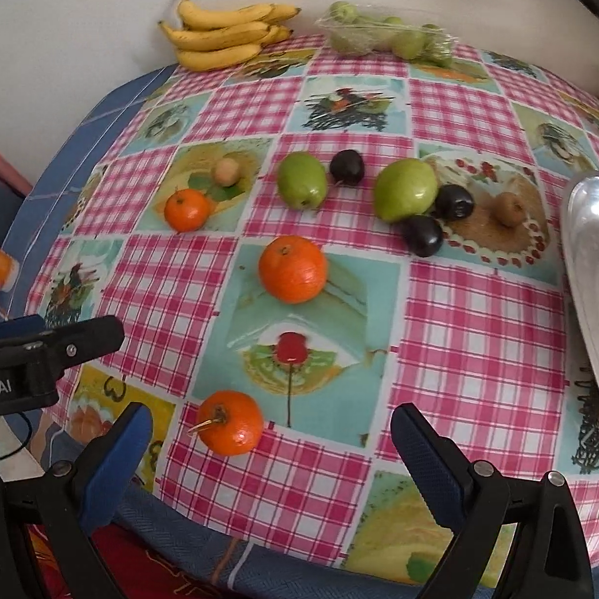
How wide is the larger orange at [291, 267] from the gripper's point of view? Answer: 3.9 cm
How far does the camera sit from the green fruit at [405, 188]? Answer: 15.4 cm
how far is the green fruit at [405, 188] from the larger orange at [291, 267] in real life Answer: 8.7 cm
